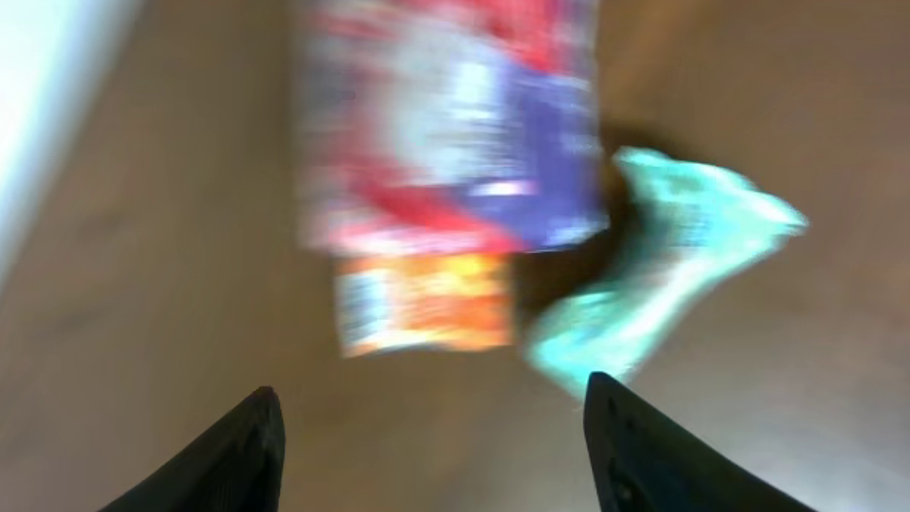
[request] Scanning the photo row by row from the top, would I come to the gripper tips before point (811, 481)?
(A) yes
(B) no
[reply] A
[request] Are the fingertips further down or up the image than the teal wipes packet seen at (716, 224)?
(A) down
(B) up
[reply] A
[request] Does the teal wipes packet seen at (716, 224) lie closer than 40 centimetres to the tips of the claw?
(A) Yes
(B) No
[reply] A
